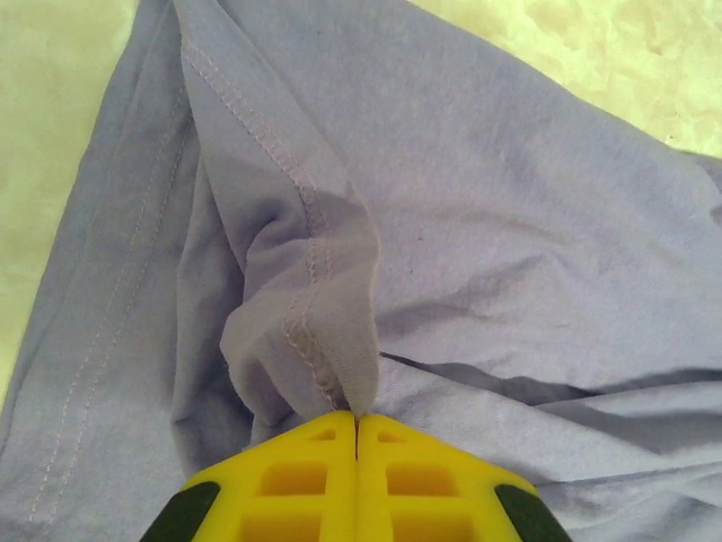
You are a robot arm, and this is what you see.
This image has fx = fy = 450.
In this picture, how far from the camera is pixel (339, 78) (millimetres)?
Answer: Roughly 182 mm from the viewpoint.
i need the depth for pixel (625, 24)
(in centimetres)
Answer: That's 23.4 cm.
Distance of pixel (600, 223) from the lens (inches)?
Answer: Looks like 8.2 in.
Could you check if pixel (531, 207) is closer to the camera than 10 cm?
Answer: No.
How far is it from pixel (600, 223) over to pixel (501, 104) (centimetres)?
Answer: Around 7.3 cm.
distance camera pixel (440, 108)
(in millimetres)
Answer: Looks like 191 mm.
